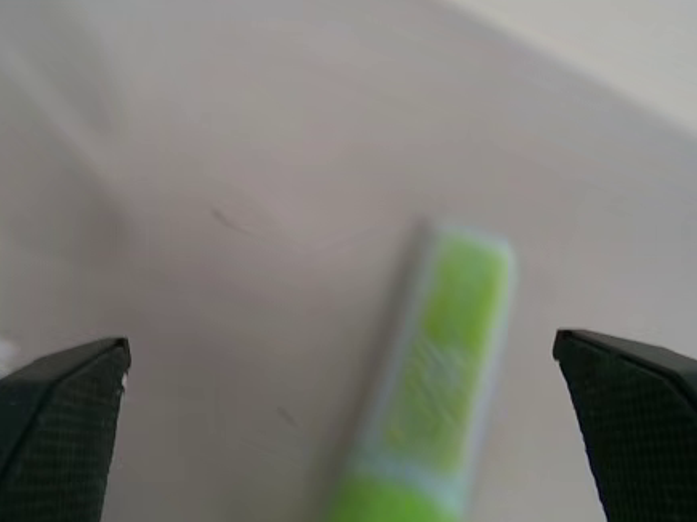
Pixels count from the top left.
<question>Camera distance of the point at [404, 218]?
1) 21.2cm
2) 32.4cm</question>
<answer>1</answer>
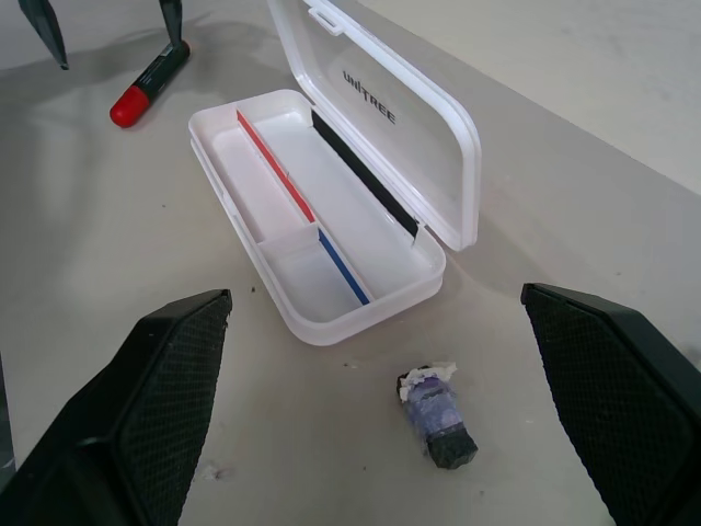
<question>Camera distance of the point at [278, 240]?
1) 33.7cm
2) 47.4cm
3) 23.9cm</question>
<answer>3</answer>
